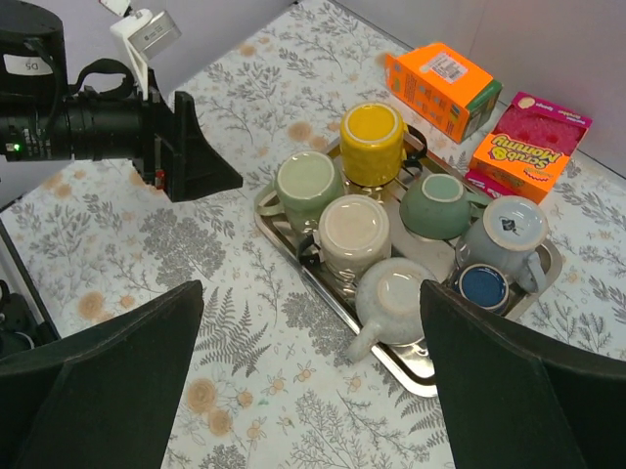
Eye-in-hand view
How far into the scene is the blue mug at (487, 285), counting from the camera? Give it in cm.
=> Estimated at 40.0 cm.
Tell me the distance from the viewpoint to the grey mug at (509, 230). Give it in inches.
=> It's about 16.3 in away.
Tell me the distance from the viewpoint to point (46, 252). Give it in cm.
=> Point (46, 252) sits about 59.2 cm away.
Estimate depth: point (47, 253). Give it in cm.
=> The camera is 59.0 cm from point (47, 253).
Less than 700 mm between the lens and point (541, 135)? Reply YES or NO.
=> YES.
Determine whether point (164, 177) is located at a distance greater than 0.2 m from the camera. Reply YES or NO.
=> YES.
